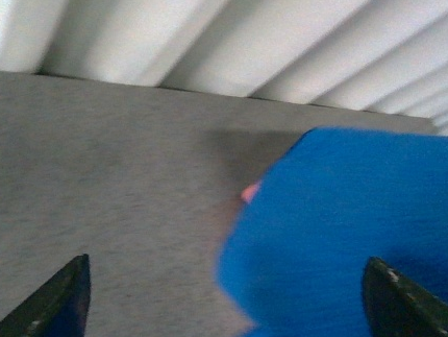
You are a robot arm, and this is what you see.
Must the jaws be moved left so they line up with the blue towel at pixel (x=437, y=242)? Reply YES or NO.
Answer:
NO
Depth to the blue towel, please.
Answer:
0.112 m
